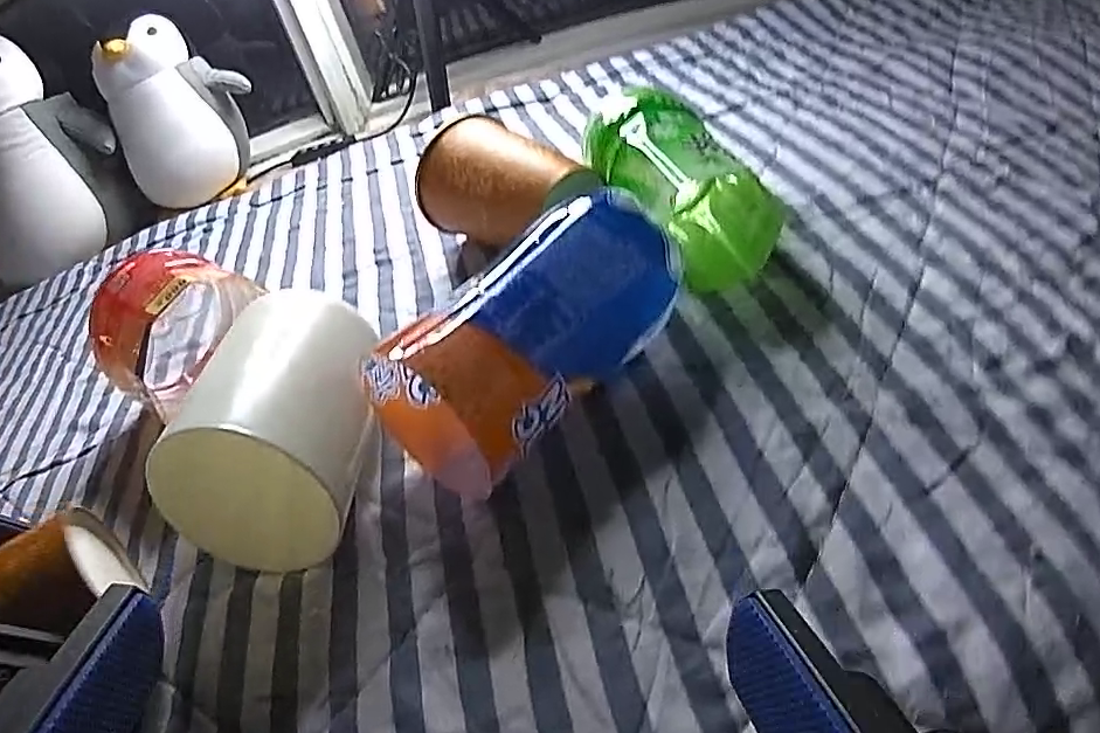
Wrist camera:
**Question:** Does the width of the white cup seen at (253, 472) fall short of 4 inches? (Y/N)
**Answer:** Y.

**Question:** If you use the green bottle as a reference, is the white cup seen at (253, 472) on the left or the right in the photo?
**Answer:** Left.

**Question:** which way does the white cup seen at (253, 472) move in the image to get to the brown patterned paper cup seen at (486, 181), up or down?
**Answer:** Up.

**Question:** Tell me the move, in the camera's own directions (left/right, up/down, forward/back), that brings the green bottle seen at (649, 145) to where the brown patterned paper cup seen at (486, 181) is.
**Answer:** Left by 2.9 inches, down by 0.4 inches, forward by 1.5 inches.

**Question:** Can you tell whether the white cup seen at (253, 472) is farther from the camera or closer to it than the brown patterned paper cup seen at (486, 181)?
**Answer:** Closer.

